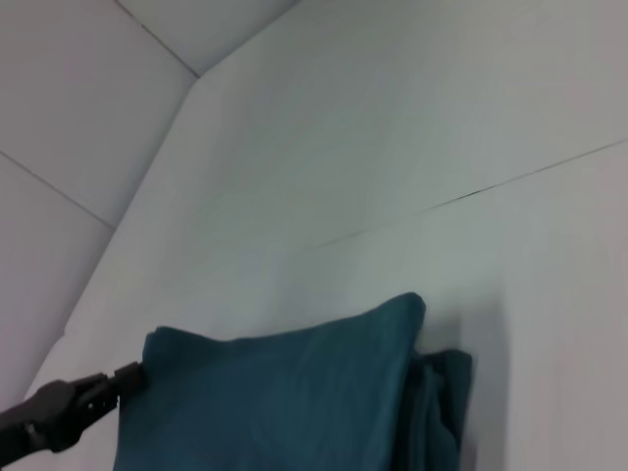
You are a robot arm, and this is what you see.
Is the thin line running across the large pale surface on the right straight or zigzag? Straight
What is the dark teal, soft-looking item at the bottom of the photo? A piece of folded cloth
Depth of the spot at pixel (x=294, y=402) from the viewer in millimetres? Leave out the unit. 406
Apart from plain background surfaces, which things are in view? Teal fabric and a black gripper finger
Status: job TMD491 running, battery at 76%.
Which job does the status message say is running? TMD491
